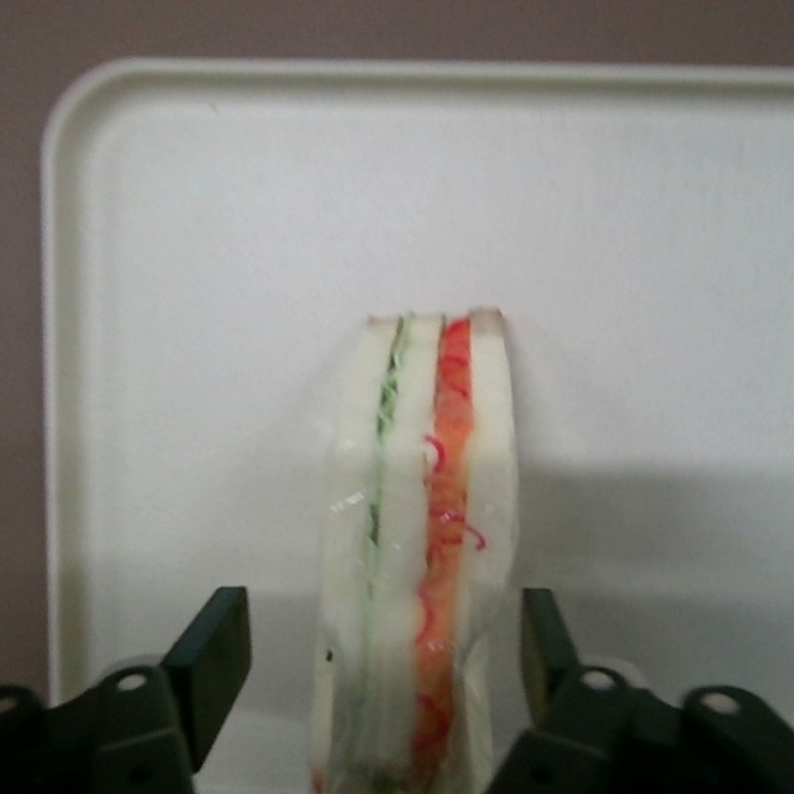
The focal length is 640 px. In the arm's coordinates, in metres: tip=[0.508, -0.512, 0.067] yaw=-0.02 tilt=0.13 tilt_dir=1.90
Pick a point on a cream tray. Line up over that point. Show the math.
Cream tray: at (730, 248)
Where the gripper would land: (388, 610)
Offset right in the picture ≈ 0.109 m
Offset up in the picture ≈ 0.101 m
Picture right, in the arm's axes = (cos(yaw), sin(yaw)) = (cos(-0.02), sin(-0.02)) = (1.000, -0.020)
Picture up, in the arm's axes = (-sin(yaw), cos(yaw)) = (0.020, 1.000)
Move = offset right × picture right + offset up × picture up = 0.109 × (1.000, -0.020) + 0.101 × (0.020, 1.000) = (0.111, 0.099) m
New position = tip + move = (0.508, -0.512) + (0.111, 0.099) = (0.619, -0.413) m
Distance to move = √(0.111² + 0.099²) = 0.149 m
Lined up already (within 0.02 m)? 0.149 ≥ 0.02, so no
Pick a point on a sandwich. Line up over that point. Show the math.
Sandwich: at (414, 545)
Where the gripper would land: (388, 610)
Offset right in the picture ≈ 0.008 m
Offset up in the picture ≈ 0.020 m
Picture right, in the arm's axes = (cos(yaw), sin(yaw)) = (cos(-0.02), sin(-0.02)) = (1.000, -0.020)
Picture up, in the arm's axes = (-sin(yaw), cos(yaw)) = (0.020, 1.000)
Move = offset right × picture right + offset up × picture up = 0.008 × (1.000, -0.020) + 0.020 × (0.020, 1.000) = (0.008, 0.020) m
New position = tip + move = (0.508, -0.512) + (0.008, 0.020) = (0.516, -0.492) m
Distance to move = √(0.008² + 0.020²) = 0.022 m
Lined up already (within 0.02 m)? 0.022 ≥ 0.02, so no
